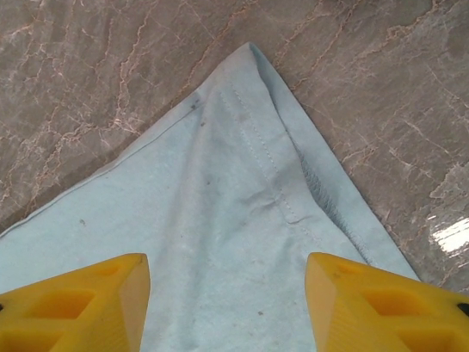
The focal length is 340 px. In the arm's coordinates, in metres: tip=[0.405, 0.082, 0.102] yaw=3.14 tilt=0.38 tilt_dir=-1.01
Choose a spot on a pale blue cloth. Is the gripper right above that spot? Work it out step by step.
Pale blue cloth: at (232, 188)
Where the gripper would land: (260, 188)
Offset right in the picture ~ -0.015 m
Offset up in the picture ~ 0.000 m
Picture right, in the arm's axes = (cos(yaw), sin(yaw)) = (cos(3.14), sin(3.14)) = (-1.000, 0.002)
Picture up, in the arm's axes = (-sin(yaw), cos(yaw)) = (-0.002, -1.000)
Move = offset right * picture right + offset up * picture up = -0.015 * (-1.000, 0.002) + 0.000 * (-0.002, -1.000) = (0.015, 0.000) m
New position = tip + move = (0.405, 0.082) + (0.015, 0.000) = (0.420, 0.082) m
Distance to move = sqrt(0.015**2 + 0.000**2) = 0.015 m
Lined up (within 0.02 m)? 0.015 < 0.02, so yes
